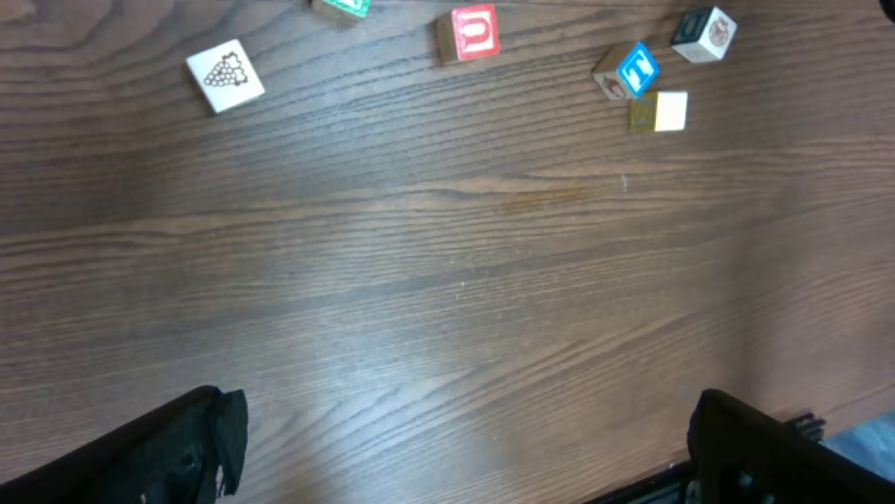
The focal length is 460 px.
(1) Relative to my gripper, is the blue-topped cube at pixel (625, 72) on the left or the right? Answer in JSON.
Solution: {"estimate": "right"}
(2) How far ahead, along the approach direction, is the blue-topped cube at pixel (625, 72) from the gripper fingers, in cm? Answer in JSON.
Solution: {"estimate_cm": 29.1}
